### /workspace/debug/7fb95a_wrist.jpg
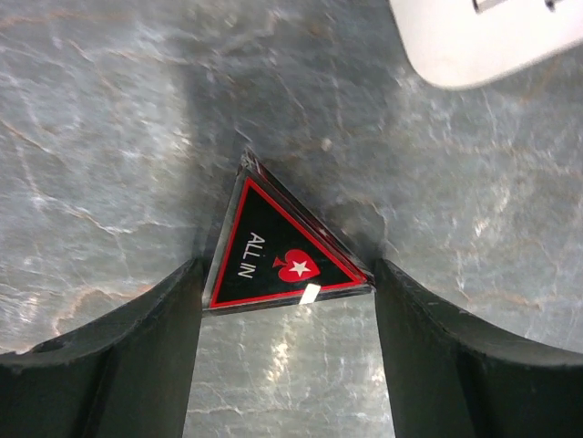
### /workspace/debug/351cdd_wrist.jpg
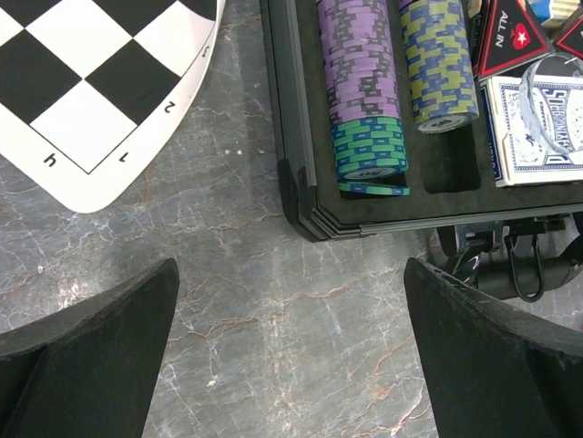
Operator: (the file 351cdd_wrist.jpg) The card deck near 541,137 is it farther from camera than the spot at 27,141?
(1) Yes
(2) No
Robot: (1) Yes
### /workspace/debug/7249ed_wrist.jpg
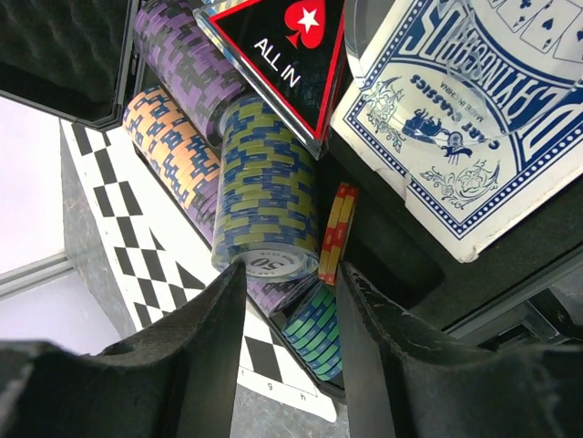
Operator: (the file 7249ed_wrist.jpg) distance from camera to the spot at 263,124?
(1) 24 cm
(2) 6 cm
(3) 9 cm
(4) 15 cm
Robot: (4) 15 cm
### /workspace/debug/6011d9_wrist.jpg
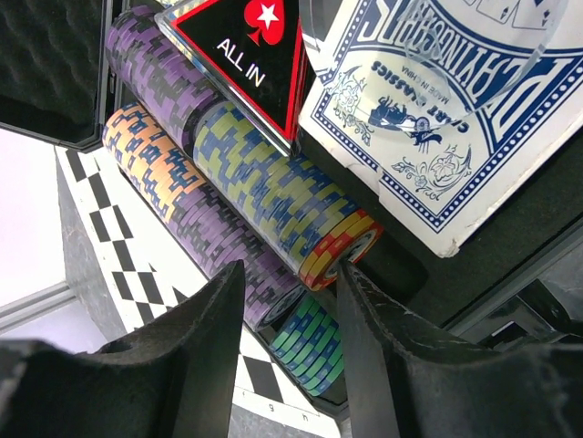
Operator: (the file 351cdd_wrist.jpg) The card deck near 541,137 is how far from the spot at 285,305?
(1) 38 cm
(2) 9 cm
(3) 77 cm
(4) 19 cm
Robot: (4) 19 cm
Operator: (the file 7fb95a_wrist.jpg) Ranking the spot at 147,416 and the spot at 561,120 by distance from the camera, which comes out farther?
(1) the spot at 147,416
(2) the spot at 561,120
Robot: (2) the spot at 561,120
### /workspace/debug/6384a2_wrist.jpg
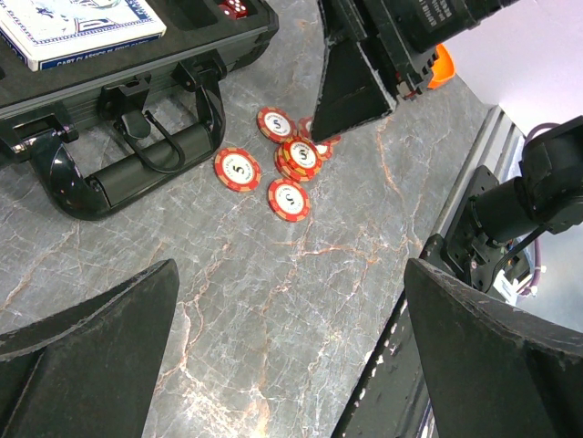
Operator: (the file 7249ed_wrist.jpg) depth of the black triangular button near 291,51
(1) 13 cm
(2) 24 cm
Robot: (1) 13 cm
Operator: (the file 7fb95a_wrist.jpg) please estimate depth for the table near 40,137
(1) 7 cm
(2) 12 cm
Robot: (2) 12 cm
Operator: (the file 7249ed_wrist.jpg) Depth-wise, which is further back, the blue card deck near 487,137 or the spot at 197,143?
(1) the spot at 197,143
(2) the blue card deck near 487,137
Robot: (1) the spot at 197,143
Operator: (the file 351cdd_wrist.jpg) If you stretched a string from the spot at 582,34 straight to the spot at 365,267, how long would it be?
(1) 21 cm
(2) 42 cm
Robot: (1) 21 cm
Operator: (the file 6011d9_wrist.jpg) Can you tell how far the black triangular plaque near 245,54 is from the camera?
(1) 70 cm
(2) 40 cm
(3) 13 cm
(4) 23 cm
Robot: (3) 13 cm
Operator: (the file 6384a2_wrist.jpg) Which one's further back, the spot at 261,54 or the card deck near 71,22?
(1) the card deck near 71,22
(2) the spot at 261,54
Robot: (2) the spot at 261,54
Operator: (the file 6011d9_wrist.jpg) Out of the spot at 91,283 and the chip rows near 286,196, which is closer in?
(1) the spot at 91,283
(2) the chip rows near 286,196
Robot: (2) the chip rows near 286,196
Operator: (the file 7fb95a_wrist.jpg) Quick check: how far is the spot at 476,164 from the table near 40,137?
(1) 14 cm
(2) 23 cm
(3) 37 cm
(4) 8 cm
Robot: (1) 14 cm
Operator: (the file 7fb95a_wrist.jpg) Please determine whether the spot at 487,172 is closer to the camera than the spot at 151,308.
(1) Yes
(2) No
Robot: (2) No
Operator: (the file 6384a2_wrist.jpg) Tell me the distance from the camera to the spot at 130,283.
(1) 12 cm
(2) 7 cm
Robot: (1) 12 cm
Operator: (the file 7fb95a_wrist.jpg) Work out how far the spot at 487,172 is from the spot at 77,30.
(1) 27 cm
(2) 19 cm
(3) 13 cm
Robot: (3) 13 cm
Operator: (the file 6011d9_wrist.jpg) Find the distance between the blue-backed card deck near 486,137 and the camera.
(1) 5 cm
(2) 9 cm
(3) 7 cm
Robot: (2) 9 cm
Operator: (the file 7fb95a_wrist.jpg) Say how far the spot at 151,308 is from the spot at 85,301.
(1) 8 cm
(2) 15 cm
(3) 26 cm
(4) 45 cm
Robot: (1) 8 cm
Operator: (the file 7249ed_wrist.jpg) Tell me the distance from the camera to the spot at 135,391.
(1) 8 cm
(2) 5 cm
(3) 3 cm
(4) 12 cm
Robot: (2) 5 cm
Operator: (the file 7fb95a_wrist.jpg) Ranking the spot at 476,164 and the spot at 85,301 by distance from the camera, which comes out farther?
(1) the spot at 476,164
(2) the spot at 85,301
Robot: (2) the spot at 85,301
